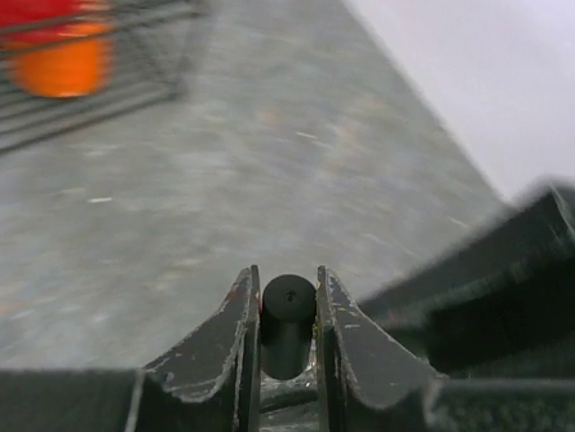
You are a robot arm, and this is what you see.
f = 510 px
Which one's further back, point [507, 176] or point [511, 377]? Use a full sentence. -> Of the two, point [507, 176] and point [511, 377], the farther is point [507, 176].
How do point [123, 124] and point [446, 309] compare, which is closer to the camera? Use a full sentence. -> In the depth comparison of point [123, 124] and point [446, 309], the closer one is point [446, 309].
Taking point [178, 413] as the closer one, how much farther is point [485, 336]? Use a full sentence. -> The additional distance from the camera to point [485, 336], beyond point [178, 413], is 11.5 cm.
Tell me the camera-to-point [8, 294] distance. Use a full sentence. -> Point [8, 294] sits 44.4 cm from the camera.
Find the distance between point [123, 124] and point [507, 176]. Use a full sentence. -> distance from point [123, 124] to point [507, 176] is roughly 54.8 cm
